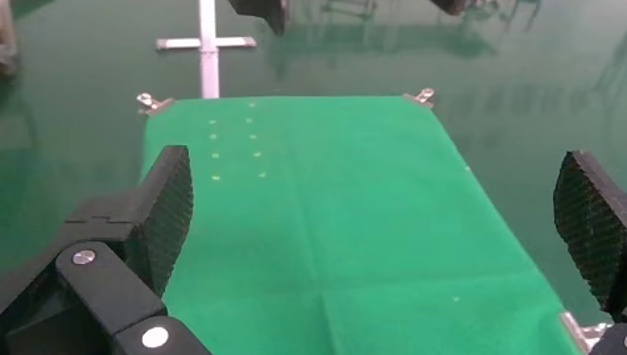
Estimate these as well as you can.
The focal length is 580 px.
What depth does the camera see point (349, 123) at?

4.0 ft

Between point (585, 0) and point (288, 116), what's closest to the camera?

point (288, 116)

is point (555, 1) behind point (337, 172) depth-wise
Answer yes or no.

yes

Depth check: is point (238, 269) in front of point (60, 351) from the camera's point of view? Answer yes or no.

no

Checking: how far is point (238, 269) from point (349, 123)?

1.5 ft

